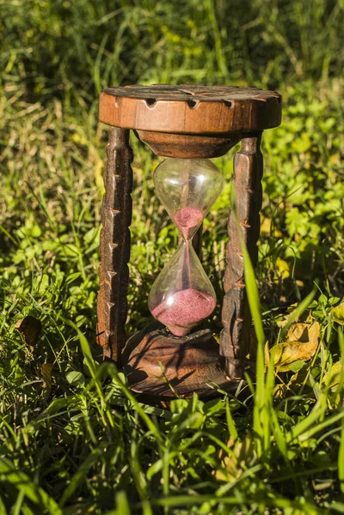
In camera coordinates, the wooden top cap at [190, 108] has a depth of 40 centimetres.
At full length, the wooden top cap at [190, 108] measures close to 8 centimetres.
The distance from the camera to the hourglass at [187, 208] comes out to 45 centimetres.
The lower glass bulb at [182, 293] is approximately 3 centimetres in width.
